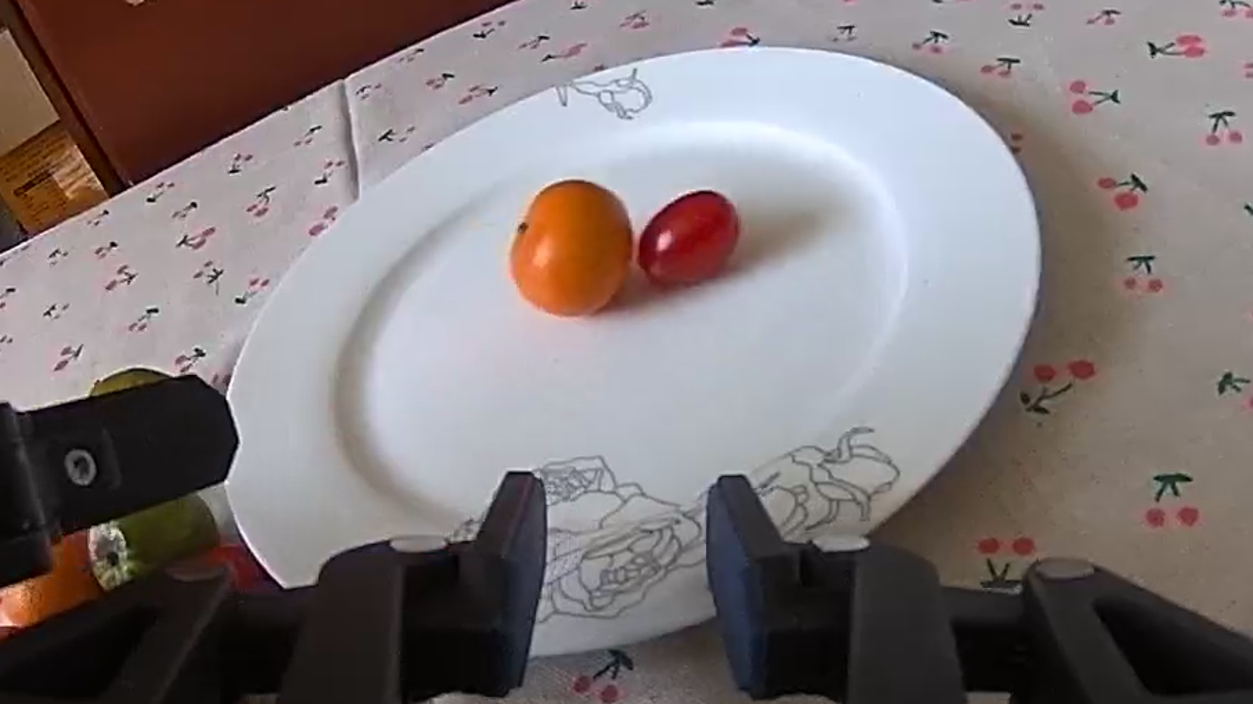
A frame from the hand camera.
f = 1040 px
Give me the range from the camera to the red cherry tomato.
Estimated at 9.7 in.
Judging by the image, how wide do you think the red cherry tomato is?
Somewhere near 1.1 in.
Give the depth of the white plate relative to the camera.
It's about 9.6 in away.
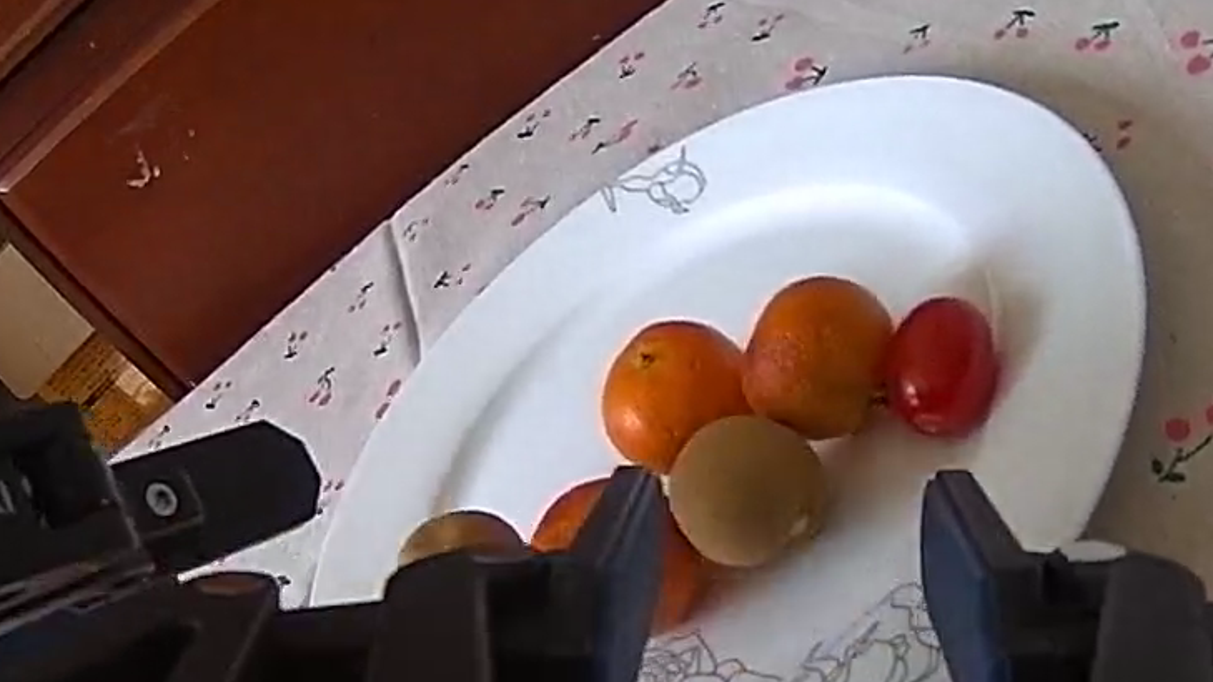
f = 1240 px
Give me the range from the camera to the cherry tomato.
Estimated at 8.5 in.
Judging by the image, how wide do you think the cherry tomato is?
Somewhere near 0.8 in.
